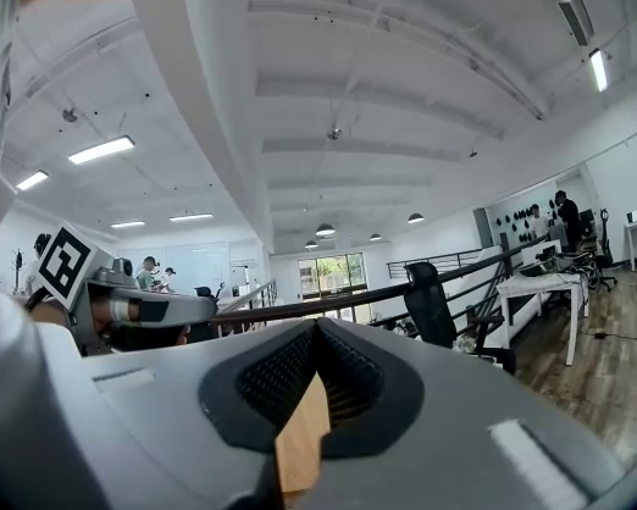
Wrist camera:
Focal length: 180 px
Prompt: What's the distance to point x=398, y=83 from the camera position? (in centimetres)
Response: 195.9 cm

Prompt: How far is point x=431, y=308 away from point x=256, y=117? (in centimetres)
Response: 347.6 cm

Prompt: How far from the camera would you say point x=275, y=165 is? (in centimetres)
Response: 386.8 cm

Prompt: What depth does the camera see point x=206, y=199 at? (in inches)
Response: 187.9 in

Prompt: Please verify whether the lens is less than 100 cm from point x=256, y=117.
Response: nope

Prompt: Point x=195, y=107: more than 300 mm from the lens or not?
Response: yep

